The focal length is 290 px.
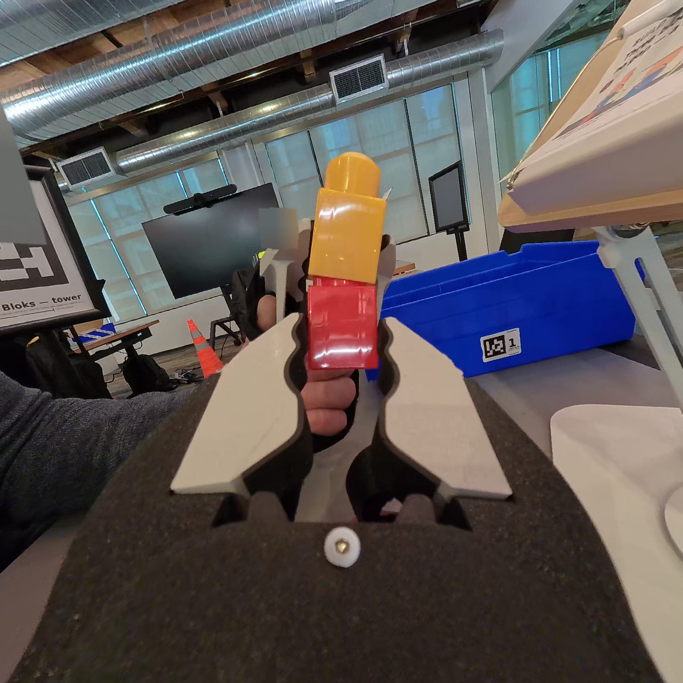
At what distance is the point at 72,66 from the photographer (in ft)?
8.495

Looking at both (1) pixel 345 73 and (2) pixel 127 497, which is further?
(1) pixel 345 73

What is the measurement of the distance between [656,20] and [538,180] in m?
0.092

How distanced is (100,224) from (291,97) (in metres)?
3.763

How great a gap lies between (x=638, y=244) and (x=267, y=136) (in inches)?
216.43

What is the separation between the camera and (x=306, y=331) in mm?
127

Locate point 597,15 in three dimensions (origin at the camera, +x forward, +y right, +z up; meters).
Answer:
(3.412, 2.918, 3.715)

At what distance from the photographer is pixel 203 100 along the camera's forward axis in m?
3.960

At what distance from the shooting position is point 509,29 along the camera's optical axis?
11.212 feet

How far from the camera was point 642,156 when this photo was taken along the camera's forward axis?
0.090 metres

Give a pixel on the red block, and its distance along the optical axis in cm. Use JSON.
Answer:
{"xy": [341, 328], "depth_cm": 13.0}

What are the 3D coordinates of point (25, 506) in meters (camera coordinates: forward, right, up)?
(0.260, -0.284, -0.149)

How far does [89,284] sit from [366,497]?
774mm

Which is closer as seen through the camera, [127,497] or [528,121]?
[127,497]

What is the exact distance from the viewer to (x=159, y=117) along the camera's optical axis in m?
4.004

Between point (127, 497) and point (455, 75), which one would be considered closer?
point (127, 497)

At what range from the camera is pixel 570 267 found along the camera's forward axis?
28.0 cm

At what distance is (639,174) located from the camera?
9.6cm
